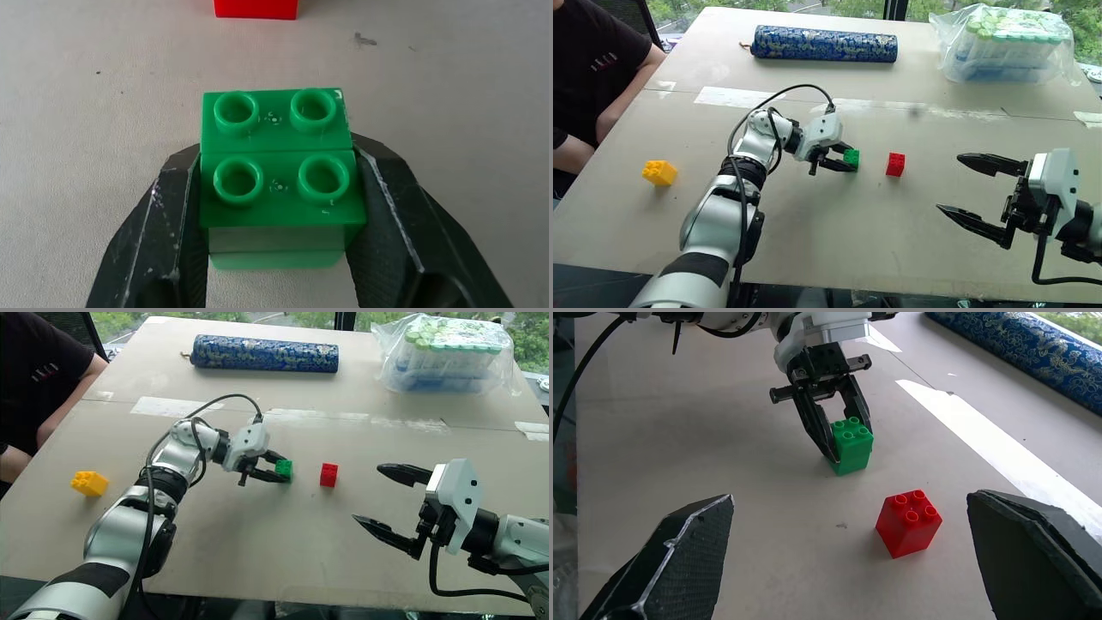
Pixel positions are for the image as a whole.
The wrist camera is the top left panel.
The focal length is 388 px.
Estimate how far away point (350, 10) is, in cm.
15.4
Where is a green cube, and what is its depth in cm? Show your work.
Position in the image: (277, 175)
Edge pixels: (201, 180), (359, 176)
Size in the image = √((359 − 201)² + (180 − 176)²) = 158 px
Real size ≈ 3.3 cm
Distance = focal length × real size / size in the image = 388 × 3.3 / 158 = 8.1 cm
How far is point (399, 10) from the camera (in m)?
0.153
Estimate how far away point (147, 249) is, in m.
0.063
